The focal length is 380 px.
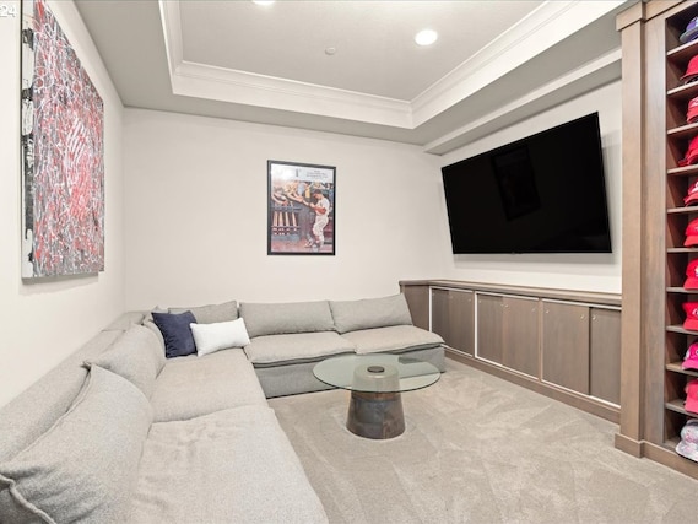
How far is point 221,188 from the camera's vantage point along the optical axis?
13.4ft

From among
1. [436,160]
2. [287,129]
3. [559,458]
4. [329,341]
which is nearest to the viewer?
[559,458]

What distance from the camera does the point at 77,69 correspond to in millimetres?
2129

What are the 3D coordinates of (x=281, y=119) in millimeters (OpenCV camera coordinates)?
(-717, -1514, 4099)

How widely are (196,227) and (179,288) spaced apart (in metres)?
0.65

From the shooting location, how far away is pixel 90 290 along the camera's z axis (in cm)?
245

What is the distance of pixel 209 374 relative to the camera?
8.65 feet

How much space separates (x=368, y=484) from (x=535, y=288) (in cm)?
239

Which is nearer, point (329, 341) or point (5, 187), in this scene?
point (5, 187)

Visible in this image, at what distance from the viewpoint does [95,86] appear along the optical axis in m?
2.55

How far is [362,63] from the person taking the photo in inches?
135

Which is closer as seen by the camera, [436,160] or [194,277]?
[194,277]

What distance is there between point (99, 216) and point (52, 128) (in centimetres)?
101

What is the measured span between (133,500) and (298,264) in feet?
10.5

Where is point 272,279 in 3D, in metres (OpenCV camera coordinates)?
(-0.84, 0.19, 4.28)

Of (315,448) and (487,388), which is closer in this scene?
(315,448)

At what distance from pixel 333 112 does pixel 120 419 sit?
3.42 metres

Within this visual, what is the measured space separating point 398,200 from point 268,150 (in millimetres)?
1720

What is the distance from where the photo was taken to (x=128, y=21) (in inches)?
93.0

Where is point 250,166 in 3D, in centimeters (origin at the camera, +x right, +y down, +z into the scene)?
(-106, -104, 418)

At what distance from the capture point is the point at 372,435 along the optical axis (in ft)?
8.34

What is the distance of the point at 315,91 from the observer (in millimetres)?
3919

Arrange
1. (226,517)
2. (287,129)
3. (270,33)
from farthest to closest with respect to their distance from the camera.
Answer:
1. (287,129)
2. (270,33)
3. (226,517)
